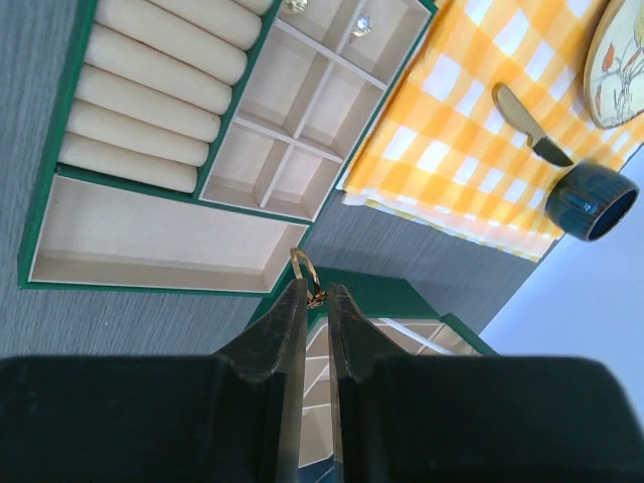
Is point 505,78 farther from the camera than point 505,307, or is it the other way around?
point 505,307
Point 440,103 is how far from the camera, in m?
about 0.272 meters
Depth estimate for point 317,184, please. Measure in m.
about 0.265 meters
Depth to point 617,158, please. Measure in m.
about 0.502 meters
How far into the scene is point 437,72, counting from the camera, in m?
about 0.252 meters
How much distance lies between point 505,78 and point 505,307, point to point, in m?
about 0.469 meters
what is distance of point 240,351 to the camera
Measure in m.
about 0.079 meters
